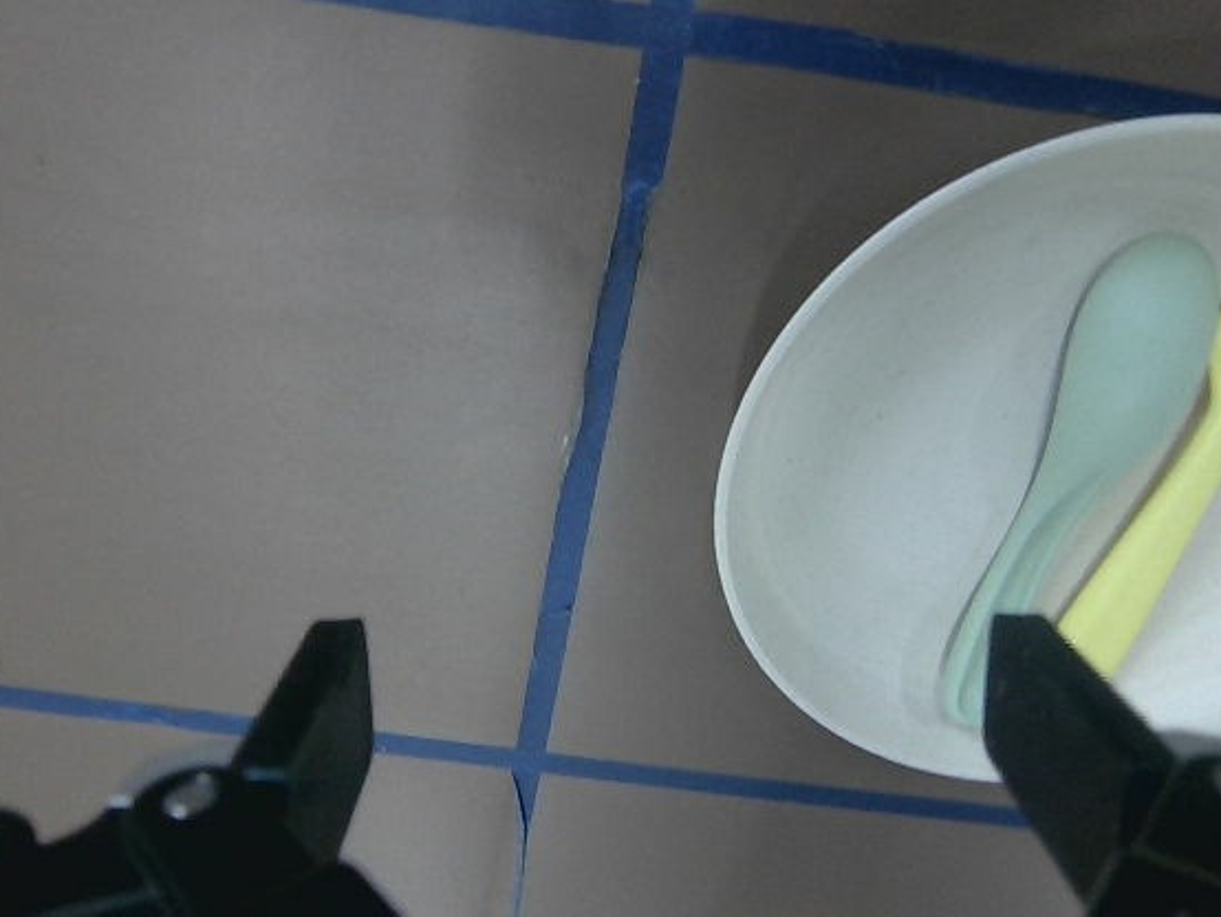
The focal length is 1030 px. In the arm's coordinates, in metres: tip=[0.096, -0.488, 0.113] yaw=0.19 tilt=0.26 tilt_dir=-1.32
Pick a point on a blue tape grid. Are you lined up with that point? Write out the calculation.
Blue tape grid: at (668, 29)
Spot straight below the gripper: (646, 320)
Error right in the picture ≈ 0.006 m
Error up in the picture ≈ 0.073 m
Picture right, in the arm's axes = (cos(yaw), sin(yaw)) = (cos(0.19), sin(0.19)) = (0.982, 0.189)
Picture up, in the arm's axes = (-sin(yaw), cos(yaw)) = (-0.189, 0.982)
Move = error right × picture right + error up × picture up = 0.006 × (0.982, 0.189) + 0.073 × (-0.189, 0.982) = (-0.008, 0.073) m
New position = tip + move = (0.096, -0.488) + (-0.008, 0.073) = (0.088, -0.415) m
Length of the move = √((-0.008)² + 0.073²) = 0.073 m
Lined up (within 0.02 m)? 0.073 ≥ 0.02, so no
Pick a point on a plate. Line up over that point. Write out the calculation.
Plate: at (884, 441)
Spot straight below the gripper: (646, 320)
Error right in the picture ≈ 0.066 m
Error up in the picture ≈ -0.038 m
Picture right, in the arm's axes = (cos(yaw), sin(yaw)) = (cos(0.19), sin(0.19)) = (0.982, 0.189)
Picture up, in the arm's axes = (-sin(yaw), cos(yaw)) = (-0.189, 0.982)
Move = error right × picture right + error up × picture up = 0.066 × (0.982, 0.189) + (-0.038) × (-0.189, 0.982) = (0.072, -0.025) m
New position = tip + move = (0.096, -0.488) + (0.072, -0.025) = (0.168, -0.513) m
Length of the move = √(0.072² + (-0.025)²) = 0.076 m
Already lined up (within 0.02 m)? 0.076 ≥ 0.02, so no
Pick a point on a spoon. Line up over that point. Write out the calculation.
Spoon: at (1144, 322)
Spot straight below the gripper: (646, 320)
Error right in the picture ≈ 0.124 m
Error up in the picture ≈ 0.003 m
Picture right, in the arm's axes = (cos(yaw), sin(yaw)) = (cos(0.19), sin(0.19)) = (0.982, 0.189)
Picture up, in the arm's axes = (-sin(yaw), cos(yaw)) = (-0.189, 0.982)
Move = error right × picture right + error up × picture up = 0.124 × (0.982, 0.189) + 0.003 × (-0.189, 0.982) = (0.121, 0.026) m
New position = tip + move = (0.096, -0.488) + (0.121, 0.026) = (0.217, -0.462) m
Length of the move = √(0.121² + 0.026²) = 0.124 m
Already lined up (within 0.02 m)? 0.124 ≥ 0.02, so no
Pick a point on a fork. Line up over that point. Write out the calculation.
Fork: at (1109, 609)
Spot straight below the gripper: (646, 320)
Error right in the picture ≈ 0.132 m
Error up in the picture ≈ -0.086 m
Picture right, in the arm's axes = (cos(yaw), sin(yaw)) = (cos(0.19), sin(0.19)) = (0.982, 0.189)
Picture up, in the arm's axes = (-sin(yaw), cos(yaw)) = (-0.189, 0.982)
Move = error right × picture right + error up × picture up = 0.132 × (0.982, 0.189) + (-0.086) × (-0.189, 0.982) = (0.146, -0.060) m
New position = tip + move = (0.096, -0.488) + (0.146, -0.060) = (0.242, -0.548) m
Length of the move = √(0.146² + (-0.060)²) = 0.158 m
Already lined up (within 0.02 m)? 0.158 ≥ 0.02, so no
